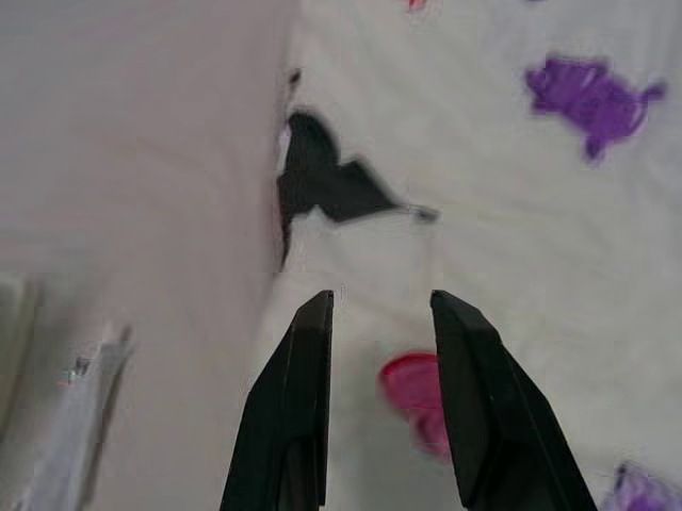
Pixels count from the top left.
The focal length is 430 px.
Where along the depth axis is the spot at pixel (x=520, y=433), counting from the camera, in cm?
6.7

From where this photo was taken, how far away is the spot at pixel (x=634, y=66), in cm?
37.9

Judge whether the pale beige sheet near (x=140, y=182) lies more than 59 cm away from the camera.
no

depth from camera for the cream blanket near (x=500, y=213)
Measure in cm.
33.5

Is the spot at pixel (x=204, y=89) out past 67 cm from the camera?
no

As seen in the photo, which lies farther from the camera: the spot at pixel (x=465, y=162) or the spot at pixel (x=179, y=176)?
spot at pixel (x=179, y=176)

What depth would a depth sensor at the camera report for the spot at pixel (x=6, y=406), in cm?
34.4

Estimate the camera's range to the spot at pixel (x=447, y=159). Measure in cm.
36.0

